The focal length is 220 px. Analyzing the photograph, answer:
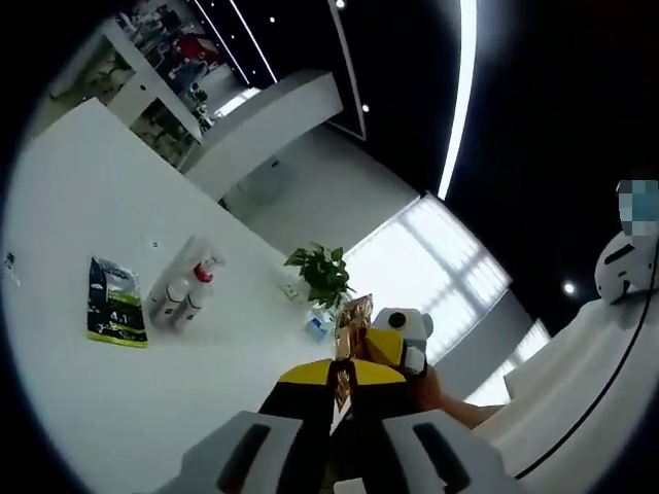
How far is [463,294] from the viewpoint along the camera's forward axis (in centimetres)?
227.9

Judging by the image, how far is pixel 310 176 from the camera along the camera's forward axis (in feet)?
10.235

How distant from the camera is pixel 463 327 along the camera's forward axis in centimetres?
216.5

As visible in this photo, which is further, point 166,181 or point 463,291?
point 463,291

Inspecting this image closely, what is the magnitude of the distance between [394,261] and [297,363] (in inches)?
82.91

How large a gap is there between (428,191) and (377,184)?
28.85 inches

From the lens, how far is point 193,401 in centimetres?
22.9

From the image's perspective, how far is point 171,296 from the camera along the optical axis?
256 mm

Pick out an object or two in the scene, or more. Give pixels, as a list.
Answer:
- green sachet (114,302)

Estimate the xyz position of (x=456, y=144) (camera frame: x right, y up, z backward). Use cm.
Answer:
(102.0, 100.9, -149.8)

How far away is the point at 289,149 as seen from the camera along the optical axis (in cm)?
337.9

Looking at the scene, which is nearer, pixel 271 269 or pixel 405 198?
pixel 271 269

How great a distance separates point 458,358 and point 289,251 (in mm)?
2503

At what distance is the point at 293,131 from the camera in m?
2.445

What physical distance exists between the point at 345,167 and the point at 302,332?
2781 mm

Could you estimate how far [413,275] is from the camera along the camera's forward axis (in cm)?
247.6

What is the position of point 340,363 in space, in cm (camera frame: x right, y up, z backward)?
(0.0, -5.4, -10.5)

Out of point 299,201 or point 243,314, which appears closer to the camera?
point 243,314
